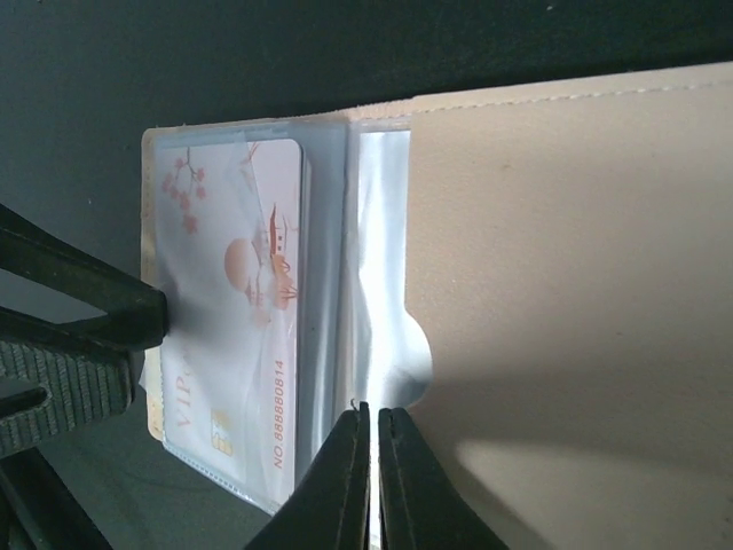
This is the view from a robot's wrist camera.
- In a per-half count of items, which half's total, left or right, does the white credit card located at column 227, row 197 add to?
- left
- Suppose I rotate this shot 90° clockwise to make it portrait. Will the white credit card located at column 227, row 197 sit higher or lower in the frame than the wallet located at column 568, row 285?
- higher
- If you counted objects on each side of the photo's vertical midline, which side's count, right or left, would leave out the wallet located at column 568, row 285?
- left
